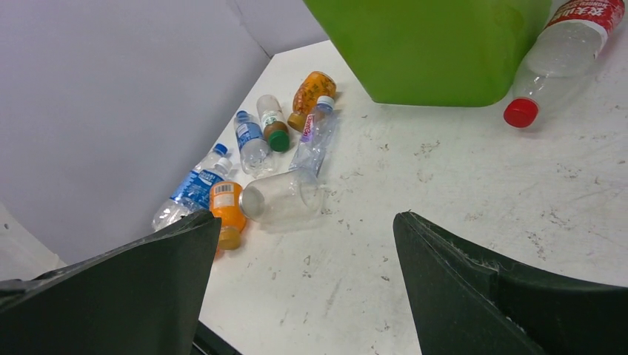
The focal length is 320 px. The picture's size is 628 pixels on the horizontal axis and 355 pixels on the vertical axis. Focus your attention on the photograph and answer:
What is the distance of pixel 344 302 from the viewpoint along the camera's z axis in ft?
1.274

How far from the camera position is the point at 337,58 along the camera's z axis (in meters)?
0.748

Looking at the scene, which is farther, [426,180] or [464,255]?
[426,180]

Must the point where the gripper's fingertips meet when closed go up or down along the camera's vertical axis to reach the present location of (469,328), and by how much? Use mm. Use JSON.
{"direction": "down", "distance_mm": 20}

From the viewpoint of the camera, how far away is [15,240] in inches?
13.69

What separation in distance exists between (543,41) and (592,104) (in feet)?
0.308

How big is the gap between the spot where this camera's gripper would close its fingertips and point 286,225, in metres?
0.379

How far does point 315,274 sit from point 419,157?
21.6 cm

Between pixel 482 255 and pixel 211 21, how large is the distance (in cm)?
95.3

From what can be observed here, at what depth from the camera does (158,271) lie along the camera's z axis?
92 mm

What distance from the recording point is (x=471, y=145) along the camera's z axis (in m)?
0.416

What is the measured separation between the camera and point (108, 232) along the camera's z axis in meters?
0.723

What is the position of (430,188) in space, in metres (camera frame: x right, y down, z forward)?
(0.153, 0.014, 0.413)

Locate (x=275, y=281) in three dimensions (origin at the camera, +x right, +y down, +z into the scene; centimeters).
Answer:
(-5.3, 15.2, 46.7)

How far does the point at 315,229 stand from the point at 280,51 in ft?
2.235

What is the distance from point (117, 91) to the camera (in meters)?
0.716

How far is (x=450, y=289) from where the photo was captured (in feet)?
0.300

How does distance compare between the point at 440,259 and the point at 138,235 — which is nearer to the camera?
the point at 440,259

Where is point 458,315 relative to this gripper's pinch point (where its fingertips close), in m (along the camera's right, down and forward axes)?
(0.043, 0.020, -0.063)

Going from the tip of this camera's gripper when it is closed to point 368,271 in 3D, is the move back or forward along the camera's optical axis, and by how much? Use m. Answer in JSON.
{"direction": "forward", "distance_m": 0.244}

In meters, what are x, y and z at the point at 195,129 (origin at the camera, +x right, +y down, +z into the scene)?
(-0.311, -0.129, 0.860)

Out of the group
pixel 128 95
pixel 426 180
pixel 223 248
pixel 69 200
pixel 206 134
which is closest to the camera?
pixel 426 180

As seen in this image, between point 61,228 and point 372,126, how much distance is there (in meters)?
0.661

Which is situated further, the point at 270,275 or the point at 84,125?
the point at 84,125

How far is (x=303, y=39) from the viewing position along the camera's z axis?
2.920 ft

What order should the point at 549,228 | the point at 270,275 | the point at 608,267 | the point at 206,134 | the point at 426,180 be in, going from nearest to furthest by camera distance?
the point at 608,267, the point at 549,228, the point at 426,180, the point at 270,275, the point at 206,134

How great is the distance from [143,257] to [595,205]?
381mm
